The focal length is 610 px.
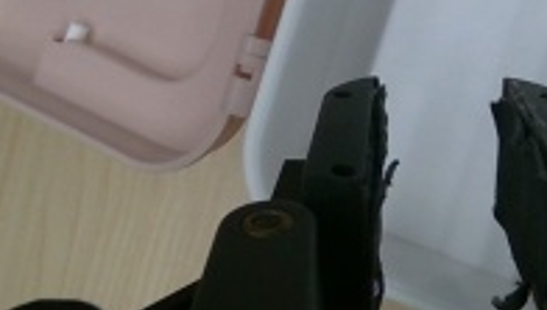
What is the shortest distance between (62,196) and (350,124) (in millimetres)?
279

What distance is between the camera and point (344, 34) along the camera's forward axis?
0.531 ft

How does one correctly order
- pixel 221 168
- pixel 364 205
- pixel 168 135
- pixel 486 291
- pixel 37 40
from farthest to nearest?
pixel 221 168, pixel 37 40, pixel 168 135, pixel 486 291, pixel 364 205

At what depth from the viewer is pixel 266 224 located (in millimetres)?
76

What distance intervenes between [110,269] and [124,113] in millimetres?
152

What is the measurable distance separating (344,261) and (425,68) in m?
0.09

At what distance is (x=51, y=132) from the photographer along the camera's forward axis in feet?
1.12

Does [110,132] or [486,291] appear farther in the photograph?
[110,132]

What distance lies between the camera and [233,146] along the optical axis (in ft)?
0.98

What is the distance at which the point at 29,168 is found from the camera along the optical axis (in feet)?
1.15

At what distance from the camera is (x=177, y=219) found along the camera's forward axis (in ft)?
1.03

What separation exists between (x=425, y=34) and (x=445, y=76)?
1.2 cm

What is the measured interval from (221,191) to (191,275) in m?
0.05

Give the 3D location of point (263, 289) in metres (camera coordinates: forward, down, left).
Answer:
(0.065, 0.014, 0.001)

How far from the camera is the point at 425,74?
0.15 m

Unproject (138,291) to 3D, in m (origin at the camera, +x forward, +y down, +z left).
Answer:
(0.329, 0.068, 0.065)

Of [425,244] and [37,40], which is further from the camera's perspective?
[37,40]

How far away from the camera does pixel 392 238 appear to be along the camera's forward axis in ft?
0.53

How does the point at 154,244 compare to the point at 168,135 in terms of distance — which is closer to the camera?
the point at 168,135

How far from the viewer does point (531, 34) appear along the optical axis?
0.464 ft

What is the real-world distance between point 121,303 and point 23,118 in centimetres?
10.9

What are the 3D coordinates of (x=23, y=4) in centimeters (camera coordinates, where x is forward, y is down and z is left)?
(23.8, -5.6, 9.0)

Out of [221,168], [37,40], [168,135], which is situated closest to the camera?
[168,135]
